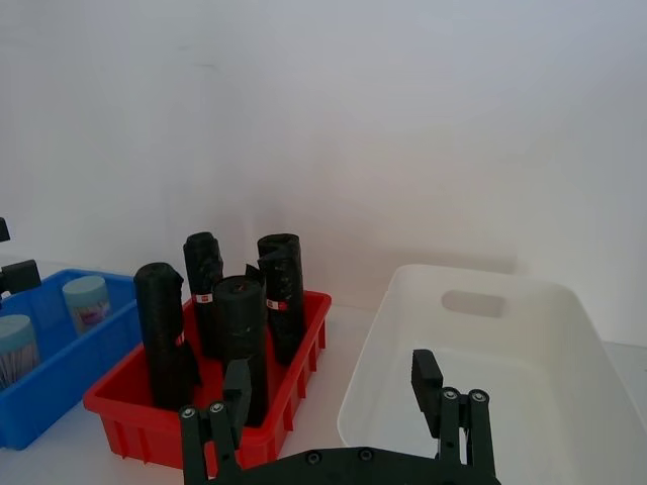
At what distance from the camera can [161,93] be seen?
58.4 centimetres

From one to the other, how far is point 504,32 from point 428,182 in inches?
7.40

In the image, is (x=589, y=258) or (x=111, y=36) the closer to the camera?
(x=589, y=258)

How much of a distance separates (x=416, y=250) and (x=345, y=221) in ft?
0.356

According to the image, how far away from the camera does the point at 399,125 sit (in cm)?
50.9

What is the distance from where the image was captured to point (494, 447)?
1.250 feet

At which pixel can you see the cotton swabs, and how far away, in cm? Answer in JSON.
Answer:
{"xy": [85, 300], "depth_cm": 50.9}

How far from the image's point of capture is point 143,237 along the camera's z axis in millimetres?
695

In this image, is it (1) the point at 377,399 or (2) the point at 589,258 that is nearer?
(1) the point at 377,399

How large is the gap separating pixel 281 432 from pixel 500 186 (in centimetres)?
38.7

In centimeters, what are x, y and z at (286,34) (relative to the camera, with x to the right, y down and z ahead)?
(-4.5, -26.6, 50.6)

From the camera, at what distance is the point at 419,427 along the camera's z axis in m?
0.402

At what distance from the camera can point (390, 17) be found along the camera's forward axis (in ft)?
1.532

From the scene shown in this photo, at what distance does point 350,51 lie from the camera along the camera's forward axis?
19.38 inches

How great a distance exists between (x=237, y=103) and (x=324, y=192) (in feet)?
0.572

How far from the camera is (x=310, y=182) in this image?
22.49 inches

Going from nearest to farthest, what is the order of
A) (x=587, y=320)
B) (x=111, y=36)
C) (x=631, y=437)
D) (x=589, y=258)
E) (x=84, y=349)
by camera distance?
(x=631, y=437) → (x=587, y=320) → (x=84, y=349) → (x=589, y=258) → (x=111, y=36)

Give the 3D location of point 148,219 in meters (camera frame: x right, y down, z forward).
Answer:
(-0.297, -0.040, 0.677)
